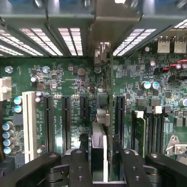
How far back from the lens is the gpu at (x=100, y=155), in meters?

That's 0.115 m.

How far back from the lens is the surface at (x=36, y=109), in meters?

That's 0.173 m.

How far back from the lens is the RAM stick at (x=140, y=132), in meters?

That's 0.157 m.

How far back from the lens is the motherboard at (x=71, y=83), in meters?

That's 0.175 m.

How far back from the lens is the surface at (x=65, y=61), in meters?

That's 0.173 m.

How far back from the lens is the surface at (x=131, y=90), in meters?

That's 0.178 m.

